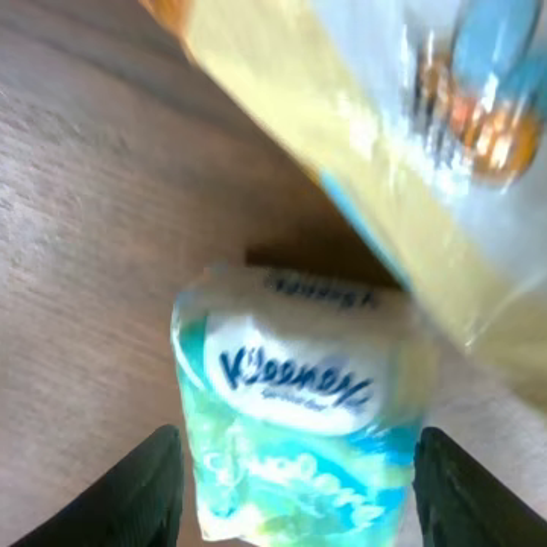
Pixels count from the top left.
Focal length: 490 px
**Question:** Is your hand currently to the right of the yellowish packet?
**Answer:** No

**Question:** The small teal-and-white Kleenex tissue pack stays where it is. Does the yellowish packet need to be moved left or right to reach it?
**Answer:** Left

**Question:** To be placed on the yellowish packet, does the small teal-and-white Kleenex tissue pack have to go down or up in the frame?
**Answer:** Up

